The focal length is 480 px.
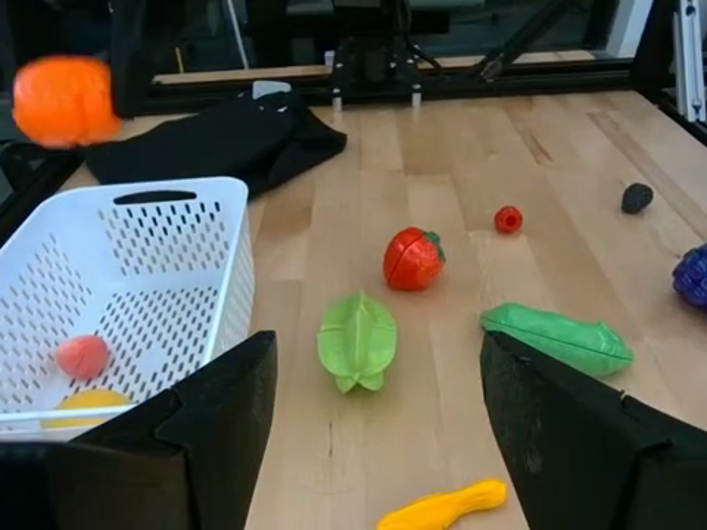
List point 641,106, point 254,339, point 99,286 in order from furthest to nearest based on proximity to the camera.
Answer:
point 641,106 → point 99,286 → point 254,339

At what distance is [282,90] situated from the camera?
638mm

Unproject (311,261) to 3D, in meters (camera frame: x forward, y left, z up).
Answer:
(0.400, 0.036, 0.003)

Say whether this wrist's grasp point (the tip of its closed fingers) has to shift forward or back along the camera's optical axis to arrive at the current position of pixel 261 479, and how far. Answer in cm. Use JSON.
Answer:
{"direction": "forward", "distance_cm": 14.6}

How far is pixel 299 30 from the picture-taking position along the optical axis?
0.911 meters

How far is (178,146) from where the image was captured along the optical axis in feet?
1.761

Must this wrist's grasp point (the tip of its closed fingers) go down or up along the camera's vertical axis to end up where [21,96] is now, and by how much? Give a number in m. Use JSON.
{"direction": "up", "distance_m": 0.099}

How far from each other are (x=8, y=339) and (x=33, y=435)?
10.3 centimetres

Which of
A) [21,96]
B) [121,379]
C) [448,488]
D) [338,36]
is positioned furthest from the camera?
[338,36]

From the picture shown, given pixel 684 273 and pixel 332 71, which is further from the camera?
pixel 332 71

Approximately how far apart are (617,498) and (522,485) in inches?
1.07

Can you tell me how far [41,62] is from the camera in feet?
0.727

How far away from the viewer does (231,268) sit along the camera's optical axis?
26.3 cm

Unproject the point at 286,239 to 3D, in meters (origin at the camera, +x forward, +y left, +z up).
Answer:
(0.426, 0.060, 0.023)

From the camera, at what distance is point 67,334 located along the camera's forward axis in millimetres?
331

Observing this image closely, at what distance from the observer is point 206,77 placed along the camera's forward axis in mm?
756

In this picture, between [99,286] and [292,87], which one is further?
[292,87]

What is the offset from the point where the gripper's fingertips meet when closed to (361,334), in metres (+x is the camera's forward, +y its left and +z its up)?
(0.173, 0.002, -0.021)

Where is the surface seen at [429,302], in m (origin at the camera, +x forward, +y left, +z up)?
(0.357, -0.056, -0.028)

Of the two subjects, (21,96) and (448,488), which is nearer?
(21,96)

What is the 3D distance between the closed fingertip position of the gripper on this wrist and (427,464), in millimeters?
177

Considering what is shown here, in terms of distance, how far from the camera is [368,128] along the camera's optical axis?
1.966ft

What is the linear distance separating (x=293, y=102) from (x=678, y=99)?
0.474 m

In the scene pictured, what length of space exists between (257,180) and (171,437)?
17.78 inches

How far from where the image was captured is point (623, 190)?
46.6cm

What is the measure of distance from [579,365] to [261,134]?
1.305 ft

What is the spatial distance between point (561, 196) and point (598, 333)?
20.9cm
